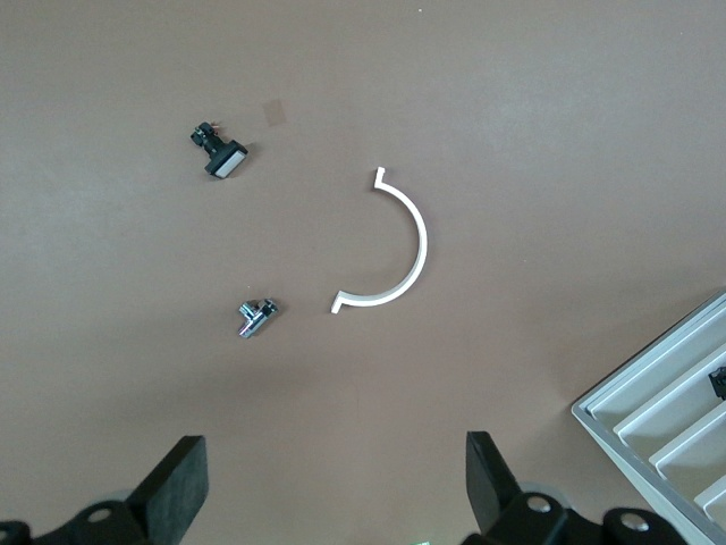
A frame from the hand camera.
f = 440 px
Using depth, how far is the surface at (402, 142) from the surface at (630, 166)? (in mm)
Approx. 298 mm.

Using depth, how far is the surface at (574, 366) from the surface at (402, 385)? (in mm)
Approx. 242 mm.

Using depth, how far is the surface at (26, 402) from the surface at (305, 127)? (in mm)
Approx. 540 mm.

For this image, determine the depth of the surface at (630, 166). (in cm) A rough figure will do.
Approx. 56 cm.

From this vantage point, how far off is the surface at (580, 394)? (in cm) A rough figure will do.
Approx. 62 cm.

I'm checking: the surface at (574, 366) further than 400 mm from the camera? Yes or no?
Yes.

